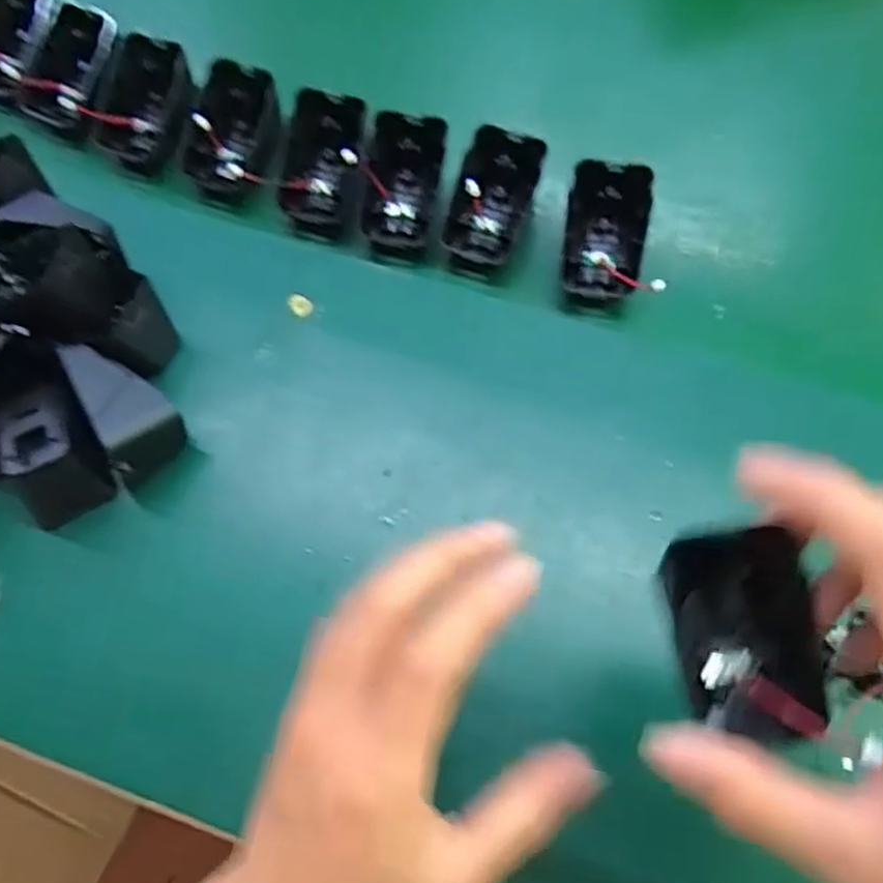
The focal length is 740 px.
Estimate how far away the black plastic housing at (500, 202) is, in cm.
40.8
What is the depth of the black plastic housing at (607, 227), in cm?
39.7
